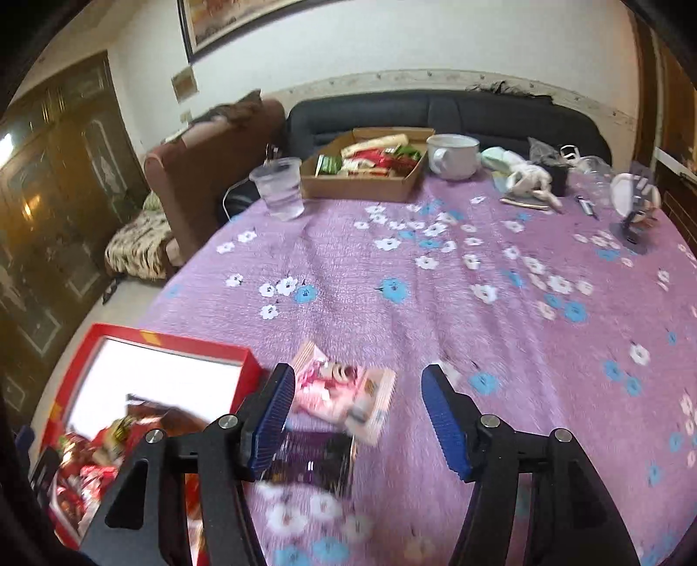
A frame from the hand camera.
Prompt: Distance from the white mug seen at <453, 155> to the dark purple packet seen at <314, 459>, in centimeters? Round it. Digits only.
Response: 41

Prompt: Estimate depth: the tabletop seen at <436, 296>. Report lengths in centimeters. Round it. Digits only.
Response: 22

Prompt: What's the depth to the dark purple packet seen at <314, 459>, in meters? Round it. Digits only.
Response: 0.14

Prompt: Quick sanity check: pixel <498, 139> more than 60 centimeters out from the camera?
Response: yes

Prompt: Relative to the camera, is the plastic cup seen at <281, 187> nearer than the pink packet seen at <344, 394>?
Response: no

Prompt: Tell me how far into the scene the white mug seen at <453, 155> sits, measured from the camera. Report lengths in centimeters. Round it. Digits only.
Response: 34

